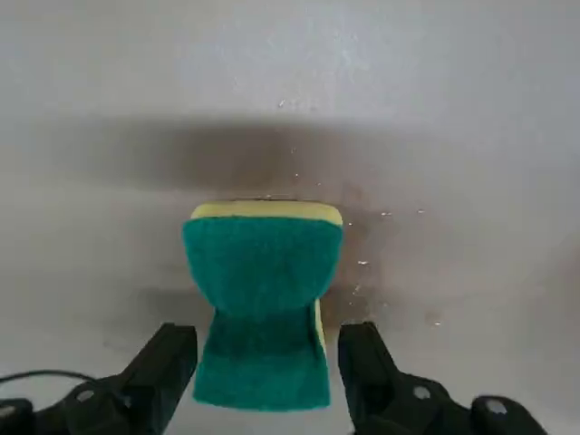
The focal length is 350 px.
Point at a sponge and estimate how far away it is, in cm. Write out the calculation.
Position in the image: (261, 304)
Opposite edges: (263, 200), (263, 410)
Size in pixels = 410 - 200 = 210 px
Physical size ~ 10.2 cm
Depth = focal length * physical size / size in pixels = 350 * 10.2 / 210 = 17.0 cm
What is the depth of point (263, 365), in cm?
16.7
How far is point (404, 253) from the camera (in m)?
0.18
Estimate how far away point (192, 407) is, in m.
0.21
